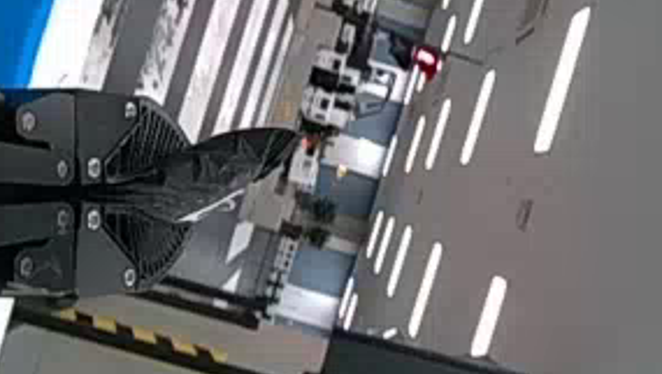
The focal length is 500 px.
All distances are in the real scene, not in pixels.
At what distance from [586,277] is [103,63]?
110.58 inches

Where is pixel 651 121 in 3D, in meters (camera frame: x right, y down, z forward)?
(1.822, -0.371, 2.778)

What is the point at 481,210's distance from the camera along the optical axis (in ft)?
17.007

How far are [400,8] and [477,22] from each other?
296.0 cm

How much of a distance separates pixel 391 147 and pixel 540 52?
253.91 inches

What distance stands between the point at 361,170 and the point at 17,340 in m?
9.627

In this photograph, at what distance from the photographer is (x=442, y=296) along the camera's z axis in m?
5.629

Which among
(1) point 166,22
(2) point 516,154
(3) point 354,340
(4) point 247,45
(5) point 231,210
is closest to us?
(3) point 354,340

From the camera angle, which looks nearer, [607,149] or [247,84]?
[607,149]

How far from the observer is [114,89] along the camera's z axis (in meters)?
2.168

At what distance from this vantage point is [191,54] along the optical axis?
296.3cm

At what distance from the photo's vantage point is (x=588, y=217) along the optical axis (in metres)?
3.133

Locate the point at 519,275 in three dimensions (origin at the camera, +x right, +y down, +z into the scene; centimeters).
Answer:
(147.6, 69.3, 387.7)

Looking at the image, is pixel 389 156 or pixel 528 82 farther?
pixel 389 156

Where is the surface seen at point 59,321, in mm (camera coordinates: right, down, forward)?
(-821, 409, 1539)

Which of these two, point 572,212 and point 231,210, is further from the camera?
point 231,210

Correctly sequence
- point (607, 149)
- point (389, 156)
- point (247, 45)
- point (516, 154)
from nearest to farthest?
point (607, 149), point (247, 45), point (516, 154), point (389, 156)

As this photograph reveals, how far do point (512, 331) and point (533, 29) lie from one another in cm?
328.9

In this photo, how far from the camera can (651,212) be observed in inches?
100.52

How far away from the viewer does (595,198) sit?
3119mm

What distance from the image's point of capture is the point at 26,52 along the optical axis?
29.0cm

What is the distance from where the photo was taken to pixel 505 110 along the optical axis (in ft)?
17.776

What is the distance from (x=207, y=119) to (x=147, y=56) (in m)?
1.328
